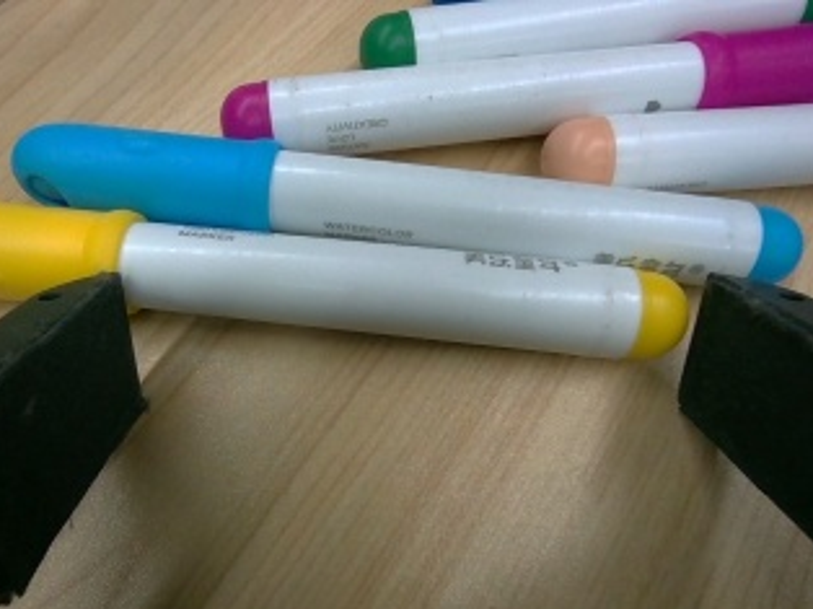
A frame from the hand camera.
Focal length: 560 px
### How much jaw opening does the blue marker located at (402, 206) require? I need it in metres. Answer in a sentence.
The blue marker located at (402, 206) measures 0.013 m across.

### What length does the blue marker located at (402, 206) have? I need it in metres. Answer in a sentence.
From one end to the other, the blue marker located at (402, 206) is roughly 0.133 m.

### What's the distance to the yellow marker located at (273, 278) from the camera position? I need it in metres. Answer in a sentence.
The yellow marker located at (273, 278) has a depth from the camera of 0.087 m.

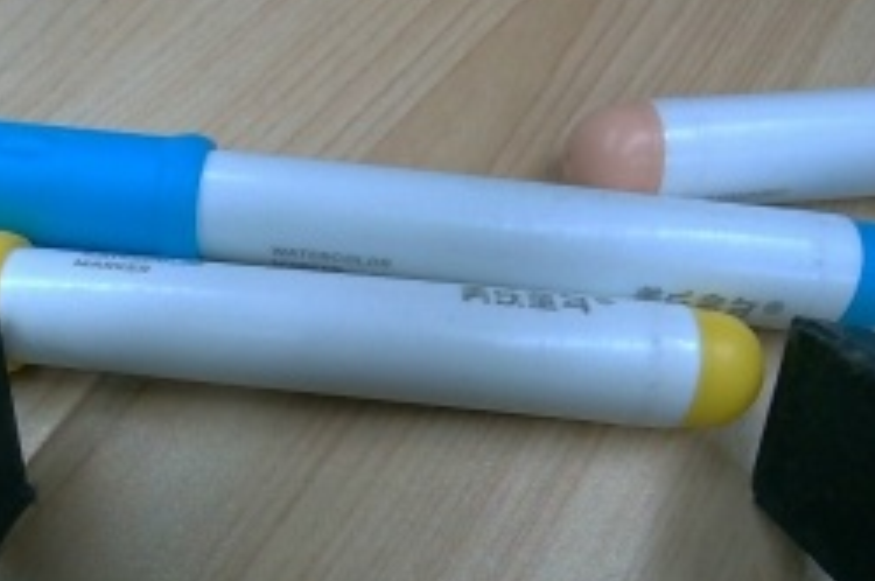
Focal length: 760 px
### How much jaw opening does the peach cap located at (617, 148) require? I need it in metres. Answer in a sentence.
The peach cap located at (617, 148) measures 0.012 m across.

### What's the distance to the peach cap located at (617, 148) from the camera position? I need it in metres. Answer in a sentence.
The peach cap located at (617, 148) has a depth from the camera of 0.099 m.

